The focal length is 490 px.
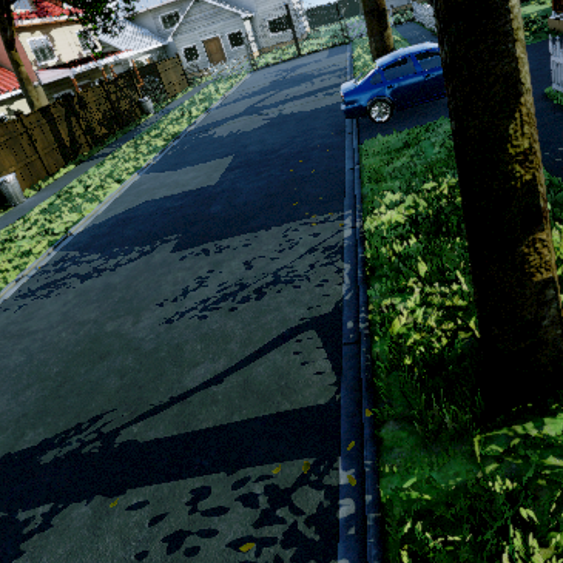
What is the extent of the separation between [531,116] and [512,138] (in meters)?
0.21

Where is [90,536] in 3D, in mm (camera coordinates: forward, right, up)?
(4375, -1576, -2046)

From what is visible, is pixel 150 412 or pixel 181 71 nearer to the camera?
pixel 150 412

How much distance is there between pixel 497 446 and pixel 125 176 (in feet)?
46.3

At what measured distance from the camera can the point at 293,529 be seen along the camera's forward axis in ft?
12.8

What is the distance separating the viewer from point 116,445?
5186 mm

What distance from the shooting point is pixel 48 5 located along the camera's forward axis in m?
26.6

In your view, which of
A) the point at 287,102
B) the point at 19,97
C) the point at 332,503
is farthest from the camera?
the point at 19,97

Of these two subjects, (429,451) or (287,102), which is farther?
(287,102)

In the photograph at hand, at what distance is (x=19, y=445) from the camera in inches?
222

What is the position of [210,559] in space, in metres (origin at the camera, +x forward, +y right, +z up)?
(3.89, -0.52, -1.97)

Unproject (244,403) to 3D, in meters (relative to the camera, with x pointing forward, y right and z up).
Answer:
(5.15, -0.37, -1.17)

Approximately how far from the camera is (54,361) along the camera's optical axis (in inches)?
273

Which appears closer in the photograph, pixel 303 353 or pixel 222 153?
pixel 303 353

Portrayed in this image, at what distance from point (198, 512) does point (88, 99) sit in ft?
71.3

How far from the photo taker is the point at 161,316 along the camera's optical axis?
7110 millimetres

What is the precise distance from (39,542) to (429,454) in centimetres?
332

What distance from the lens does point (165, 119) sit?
76.8ft

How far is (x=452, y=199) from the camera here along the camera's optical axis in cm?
716

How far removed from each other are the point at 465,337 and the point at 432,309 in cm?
59

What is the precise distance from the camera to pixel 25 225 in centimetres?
1312

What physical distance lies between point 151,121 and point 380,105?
15.9 m

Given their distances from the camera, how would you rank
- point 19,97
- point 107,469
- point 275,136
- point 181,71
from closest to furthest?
1. point 107,469
2. point 275,136
3. point 19,97
4. point 181,71
